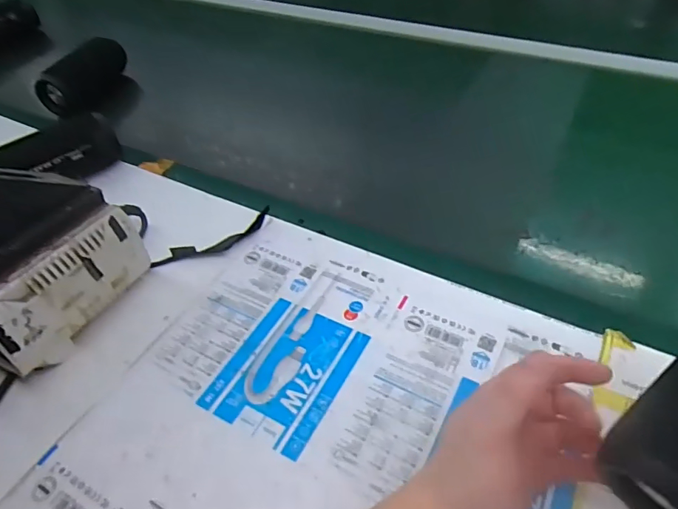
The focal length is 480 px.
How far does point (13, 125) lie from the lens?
0.746 m

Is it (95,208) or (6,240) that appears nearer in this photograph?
(6,240)

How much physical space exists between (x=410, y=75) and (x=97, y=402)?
65.5cm

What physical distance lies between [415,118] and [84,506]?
0.648 m

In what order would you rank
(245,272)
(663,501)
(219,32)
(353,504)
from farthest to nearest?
1. (219,32)
2. (245,272)
3. (353,504)
4. (663,501)

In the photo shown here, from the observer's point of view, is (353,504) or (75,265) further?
(75,265)

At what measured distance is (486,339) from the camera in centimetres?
41.1

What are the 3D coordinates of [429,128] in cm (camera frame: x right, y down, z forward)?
(14.3, -19.8, 75.8)

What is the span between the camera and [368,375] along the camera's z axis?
0.397 m

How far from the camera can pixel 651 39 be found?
1202 millimetres

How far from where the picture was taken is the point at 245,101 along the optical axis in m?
0.761

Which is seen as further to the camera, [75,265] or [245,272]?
[245,272]

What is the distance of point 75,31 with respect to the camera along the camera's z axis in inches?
41.01

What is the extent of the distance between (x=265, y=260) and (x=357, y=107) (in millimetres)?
364

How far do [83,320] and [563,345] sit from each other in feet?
1.375

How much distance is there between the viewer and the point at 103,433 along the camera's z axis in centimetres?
38.9

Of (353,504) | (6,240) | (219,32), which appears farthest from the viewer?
(219,32)

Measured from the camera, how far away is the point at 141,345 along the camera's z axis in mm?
435

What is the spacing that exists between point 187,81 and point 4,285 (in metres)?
0.567

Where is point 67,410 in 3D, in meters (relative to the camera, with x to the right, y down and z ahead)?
(-0.232, 0.134, 0.412)

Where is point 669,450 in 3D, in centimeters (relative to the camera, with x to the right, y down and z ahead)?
(16.4, 9.7, 23.9)

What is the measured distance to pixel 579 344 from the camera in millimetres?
401

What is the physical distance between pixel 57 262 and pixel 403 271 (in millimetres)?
303
